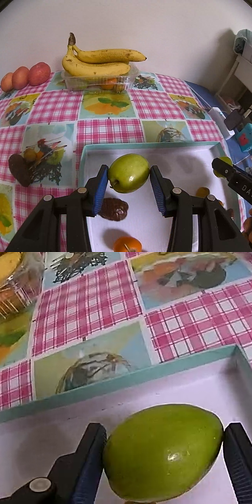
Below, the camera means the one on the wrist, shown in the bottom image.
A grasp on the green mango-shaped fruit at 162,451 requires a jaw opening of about 46 millimetres.
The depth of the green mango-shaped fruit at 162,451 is 101 millimetres.
